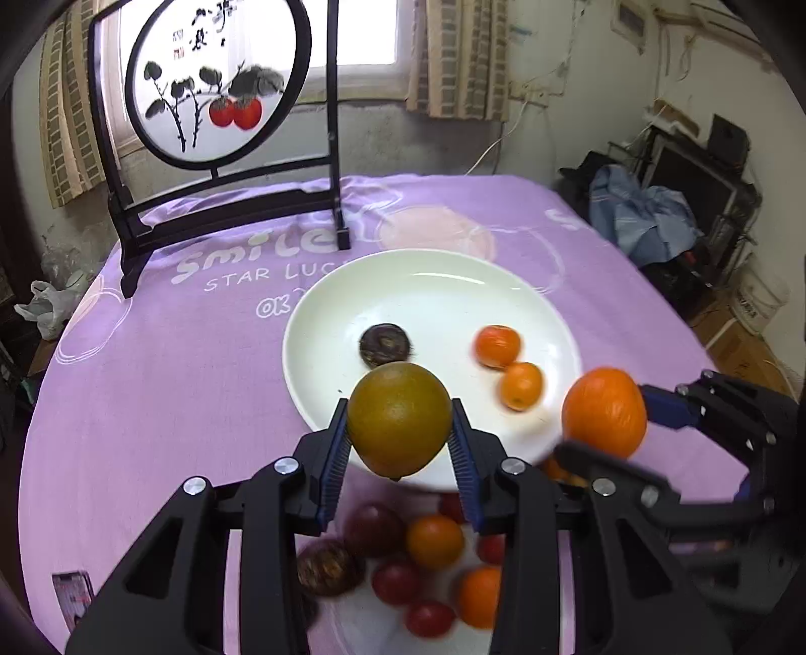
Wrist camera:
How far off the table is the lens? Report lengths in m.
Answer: 0.223
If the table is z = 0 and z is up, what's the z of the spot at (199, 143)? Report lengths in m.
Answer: 0.153
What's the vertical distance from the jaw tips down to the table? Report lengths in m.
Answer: 0.101
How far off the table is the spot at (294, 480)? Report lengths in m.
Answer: 0.142
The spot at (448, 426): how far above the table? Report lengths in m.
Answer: 0.124
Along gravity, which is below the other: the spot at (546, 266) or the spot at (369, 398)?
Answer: spot at (546, 266)
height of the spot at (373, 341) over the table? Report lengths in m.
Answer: 0.025
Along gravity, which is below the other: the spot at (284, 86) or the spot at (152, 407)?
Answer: spot at (152, 407)
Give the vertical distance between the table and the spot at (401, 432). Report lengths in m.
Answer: 0.132
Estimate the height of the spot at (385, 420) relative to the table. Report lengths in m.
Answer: 0.133
